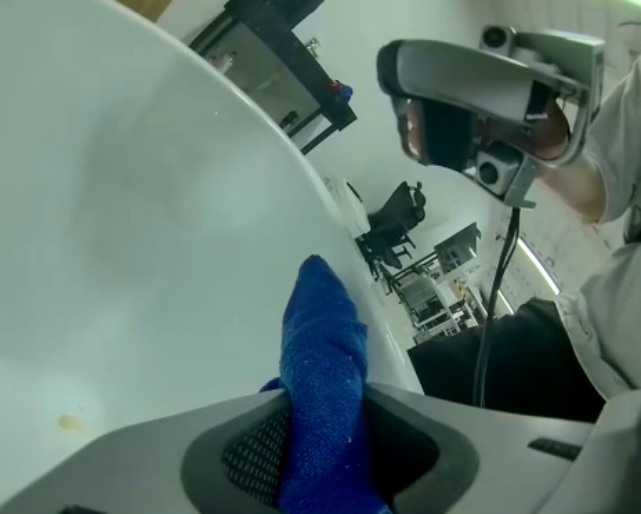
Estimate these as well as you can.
[request] Between the surface at (354, 127) and the surface at (365, 115), how far is it, in centimetres? Number only.
[reply] 14.0
[request] Please compare the surface at (339, 393) and the surface at (365, 115) and say which is nearer to the camera.
[reply] surface at (339, 393)
[request] how far is the surface at (339, 393) from the surface at (333, 170) in real life
Report lengths in centimetres. Number only.
[reply] 207.6
[request] Depth of the surface at (354, 127) from the viewer, in centimetres? Number only.
[reply] 168.7
[request] Tell me the distance between the surface at (304, 460) and the surface at (361, 462). Report lengths in centimetres. Number only.
[reply] 2.6
[request] Could you figure out which of the surface at (333, 170) and the surface at (292, 408) is farther away?
[reply] surface at (333, 170)
